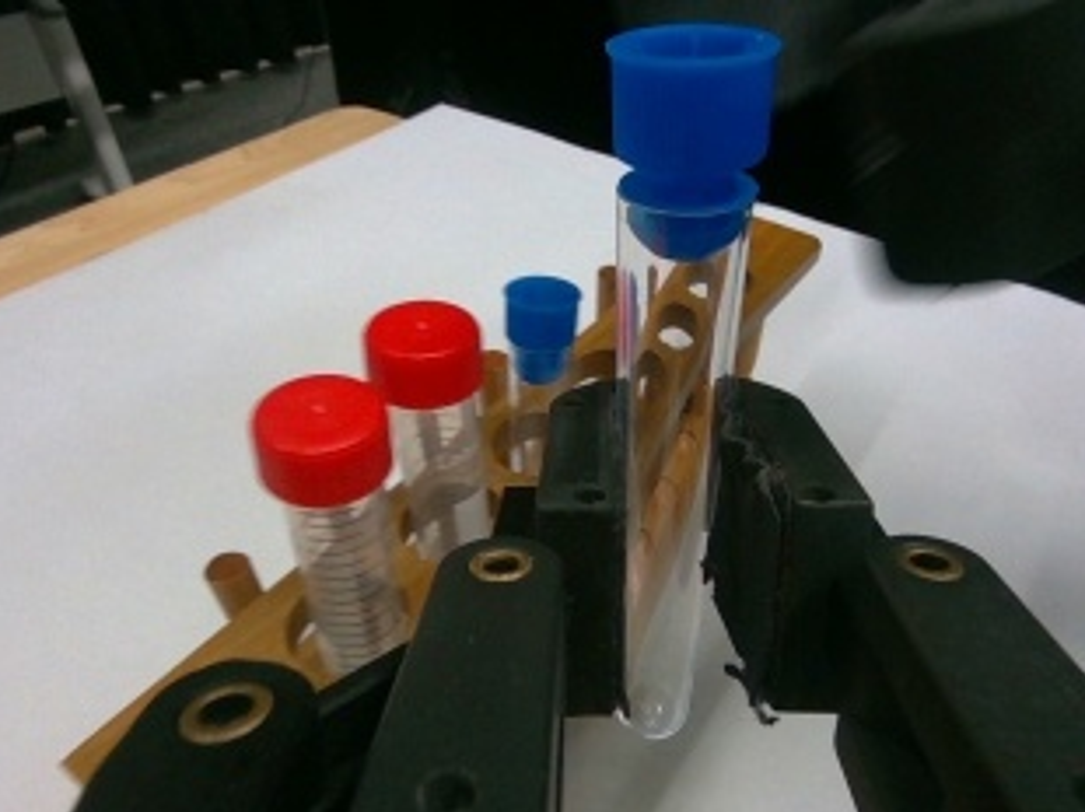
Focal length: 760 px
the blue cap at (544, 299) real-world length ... 23 mm
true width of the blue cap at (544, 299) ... 14 mm
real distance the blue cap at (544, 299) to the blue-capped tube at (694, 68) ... 104 mm
